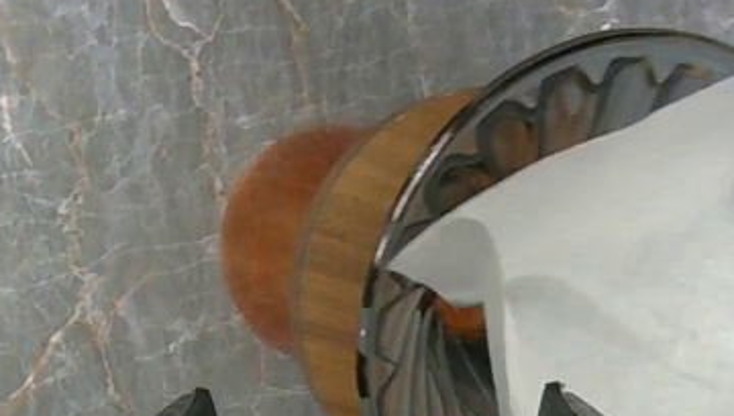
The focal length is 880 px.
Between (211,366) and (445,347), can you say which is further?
(211,366)

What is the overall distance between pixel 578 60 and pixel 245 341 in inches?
8.48

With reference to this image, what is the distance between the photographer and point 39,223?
1.017 ft

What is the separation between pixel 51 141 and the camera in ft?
1.018

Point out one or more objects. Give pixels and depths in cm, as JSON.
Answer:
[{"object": "dripper", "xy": [425, 370], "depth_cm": 15.1}]

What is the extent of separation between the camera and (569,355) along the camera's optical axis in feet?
0.494

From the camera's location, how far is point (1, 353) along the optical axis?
1.009 feet

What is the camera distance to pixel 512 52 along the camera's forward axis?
36.4 centimetres

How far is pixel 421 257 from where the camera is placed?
147mm

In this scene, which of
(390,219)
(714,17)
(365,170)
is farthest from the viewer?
(714,17)

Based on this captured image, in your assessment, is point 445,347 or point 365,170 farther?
point 365,170

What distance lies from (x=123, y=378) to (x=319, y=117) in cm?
12.2

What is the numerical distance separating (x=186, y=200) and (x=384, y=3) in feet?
0.348

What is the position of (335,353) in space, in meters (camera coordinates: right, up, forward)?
(-0.007, -0.032, 0.192)

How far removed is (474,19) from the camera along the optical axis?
0.357m

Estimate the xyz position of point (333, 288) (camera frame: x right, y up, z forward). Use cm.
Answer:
(-0.7, -1.8, 19.5)

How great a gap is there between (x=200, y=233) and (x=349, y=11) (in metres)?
0.100

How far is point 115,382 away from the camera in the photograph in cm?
32.0
